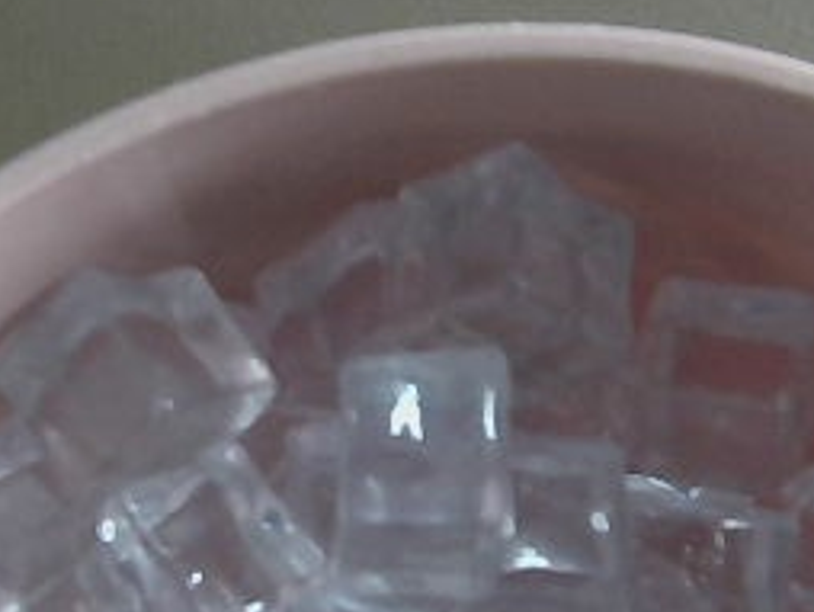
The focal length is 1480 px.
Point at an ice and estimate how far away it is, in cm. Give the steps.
Position in the image: (725, 354)
Edges: (717, 486), (739, 285)
Apparent size = √((739 - 717)² + (486 - 285)²) = 202 px
Real size ≈ 2.6 cm
Distance from the camera = focal length × real size / apparent size = 1480 × 2.6 / 202 = 19.0 cm
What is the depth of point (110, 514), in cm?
18.3
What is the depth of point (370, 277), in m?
0.184
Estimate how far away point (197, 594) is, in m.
0.184
